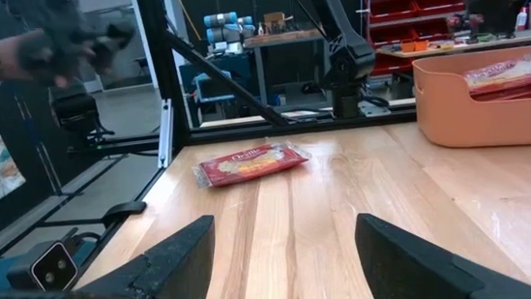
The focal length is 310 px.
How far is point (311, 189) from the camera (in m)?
0.43
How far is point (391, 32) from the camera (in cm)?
345.9
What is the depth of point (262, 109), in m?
0.63
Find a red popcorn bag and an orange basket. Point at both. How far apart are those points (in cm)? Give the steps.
Red popcorn bag: at (245, 165), depth ≈ 49.6 cm
Orange basket: at (461, 122), depth ≈ 45.2 cm
Gap in the image plane ≈ 32.3 cm
Depth gap = 49.6 − 45.2 = 4.4 cm
Total distance = √(gap in the image plane² + depth gap²) = √(32.3² + 4.4²) = 32.6 cm
